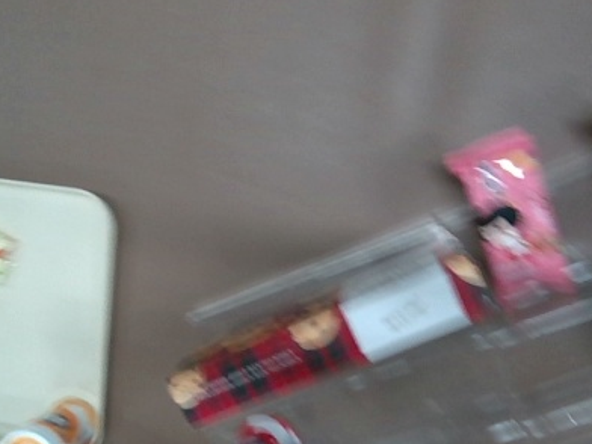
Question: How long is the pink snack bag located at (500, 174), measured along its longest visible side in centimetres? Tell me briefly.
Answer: Around 12.4 centimetres long.

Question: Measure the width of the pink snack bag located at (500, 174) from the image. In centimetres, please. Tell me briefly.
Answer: 5.2 centimetres

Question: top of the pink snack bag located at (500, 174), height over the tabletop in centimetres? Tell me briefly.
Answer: It reaches 6.7 centimetres.

